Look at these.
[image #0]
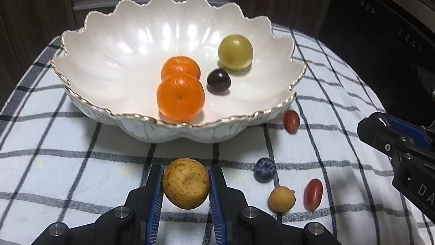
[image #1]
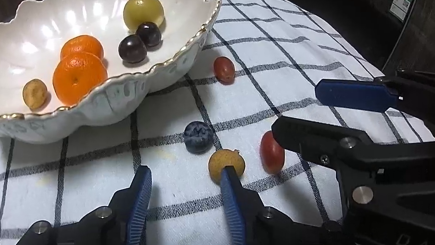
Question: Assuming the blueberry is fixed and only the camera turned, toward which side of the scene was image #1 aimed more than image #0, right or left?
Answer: right

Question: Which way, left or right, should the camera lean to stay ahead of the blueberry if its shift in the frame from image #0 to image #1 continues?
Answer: left

